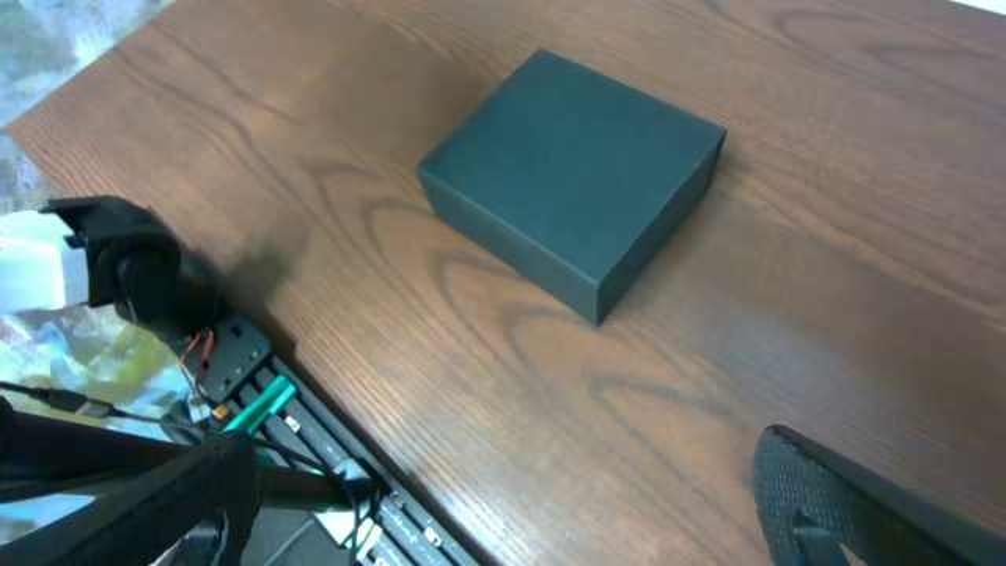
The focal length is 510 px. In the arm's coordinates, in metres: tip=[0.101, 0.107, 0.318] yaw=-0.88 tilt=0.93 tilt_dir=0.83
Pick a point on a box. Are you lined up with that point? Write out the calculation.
Box: at (568, 175)
Where the gripper would land if lowered straight down: (578, 529)
Offset right in the picture ≈ 0.013 m
Offset up in the picture ≈ 0.263 m
Picture right, in the arm's axes = (cos(yaw), sin(yaw)) = (cos(-0.88), sin(-0.88)) = (0.637, -0.771)
Picture up, in the arm's axes = (-sin(yaw), cos(yaw)) = (0.771, 0.637)
Move = offset right × picture right + offset up × picture up = 0.013 × (0.637, -0.771) + 0.263 × (0.771, 0.637) = (0.211, 0.158) m
New position = tip + move = (0.101, 0.107) + (0.211, 0.158) = (0.312, 0.265) m
Length of the move = √(0.211² + 0.158²) = 0.264 m
Lined up (within 0.02 m)? 0.264 ≥ 0.02, so no
